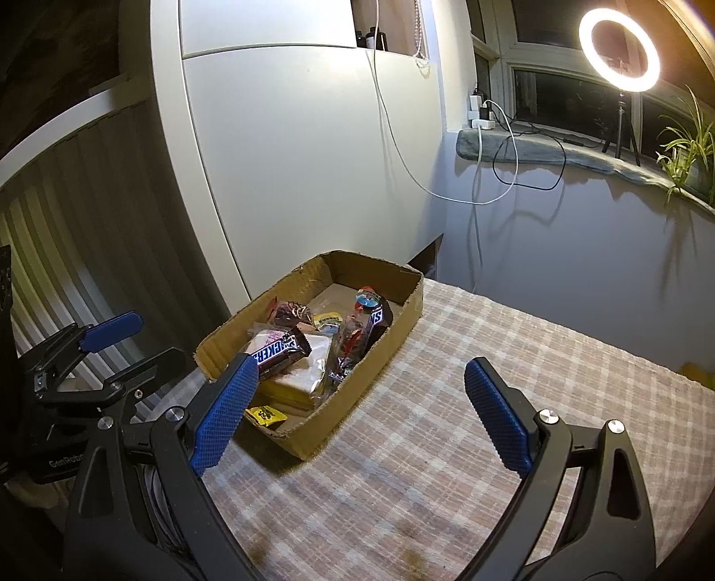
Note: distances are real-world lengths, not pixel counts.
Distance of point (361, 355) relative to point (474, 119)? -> 77.3 cm
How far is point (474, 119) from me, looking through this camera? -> 67.4 cm
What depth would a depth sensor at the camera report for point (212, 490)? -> 18.8 cm
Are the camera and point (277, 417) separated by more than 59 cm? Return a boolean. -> False
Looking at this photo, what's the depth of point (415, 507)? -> 17.3 cm
